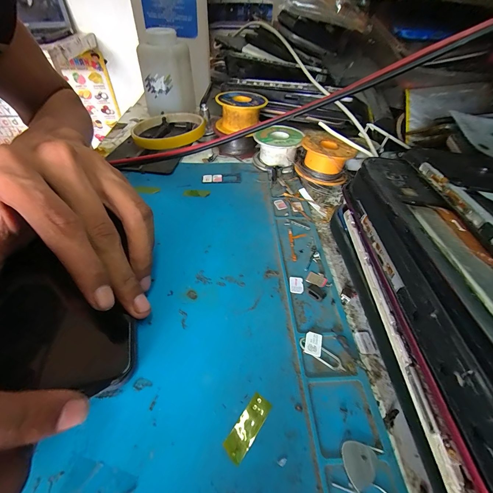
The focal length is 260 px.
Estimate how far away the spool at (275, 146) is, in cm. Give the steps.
Endpoints: (253, 136), (304, 136)
Physical size ~ 5.5 cm
Size in the image = 304 - 253 = 51 px
Depth = focal length * physical size / size in the image = 260 * 5.5 / 51 = 28.0 cm
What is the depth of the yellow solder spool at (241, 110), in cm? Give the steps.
Endpoints: (215, 101), (268, 101)
Physical size ~ 5.7 cm
Size in the image = 268 - 215 = 53 px
Depth = focal length * physical size / size in the image = 260 * 5.7 / 53 = 28.0 cm
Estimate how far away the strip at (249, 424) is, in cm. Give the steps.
Endpoints: (266, 399), (229, 457)
Physical size ~ 3.1 cm
Size in the image = sqrt((266 - 229)**2 + (457 - 399)**2) = 69 px
Depth = focal length * physical size / size in the image = 260 * 3.1 / 69 = 11.7 cm
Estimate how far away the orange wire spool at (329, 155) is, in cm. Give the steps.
Endpoints: (304, 134), (355, 156)
Physical size ~ 5.6 cm
Size in the image = sqrt((355 - 304)**2 + (156 - 134)**2) = 56 px
Depth = focal length * physical size / size in the image = 260 * 5.6 / 56 = 26.0 cm
